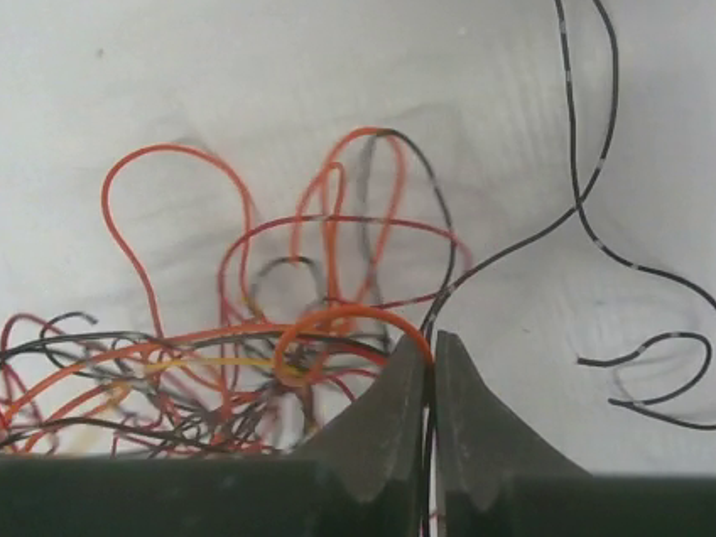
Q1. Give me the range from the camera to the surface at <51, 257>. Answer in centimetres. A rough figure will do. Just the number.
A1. 29

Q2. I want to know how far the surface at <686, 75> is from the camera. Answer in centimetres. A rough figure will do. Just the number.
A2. 18

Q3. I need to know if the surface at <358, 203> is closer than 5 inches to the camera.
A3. No

